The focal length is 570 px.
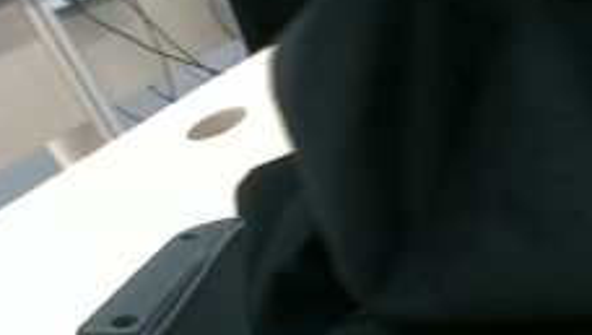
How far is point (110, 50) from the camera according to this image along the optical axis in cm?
161.4

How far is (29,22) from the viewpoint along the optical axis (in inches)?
58.78

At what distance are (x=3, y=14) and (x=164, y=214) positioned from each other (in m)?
1.308

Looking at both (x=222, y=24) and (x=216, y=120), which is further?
(x=222, y=24)

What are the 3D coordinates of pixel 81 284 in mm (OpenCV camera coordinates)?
(-110, 62, 314)

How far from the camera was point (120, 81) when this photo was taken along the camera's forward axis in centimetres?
164.6

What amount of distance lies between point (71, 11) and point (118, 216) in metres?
1.318

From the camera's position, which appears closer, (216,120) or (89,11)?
(216,120)

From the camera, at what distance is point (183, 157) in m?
0.411

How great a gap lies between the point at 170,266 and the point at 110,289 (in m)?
0.232

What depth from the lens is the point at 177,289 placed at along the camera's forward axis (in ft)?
0.265

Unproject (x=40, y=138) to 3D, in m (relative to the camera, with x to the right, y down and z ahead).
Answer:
(-0.627, -0.066, 1.550)

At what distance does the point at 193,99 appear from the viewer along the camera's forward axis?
0.506 metres

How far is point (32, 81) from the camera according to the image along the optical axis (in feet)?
4.986

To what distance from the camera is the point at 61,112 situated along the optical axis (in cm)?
157.8

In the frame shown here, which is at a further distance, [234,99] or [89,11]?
[89,11]

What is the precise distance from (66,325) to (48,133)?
4.526ft

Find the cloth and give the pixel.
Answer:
(497,289)
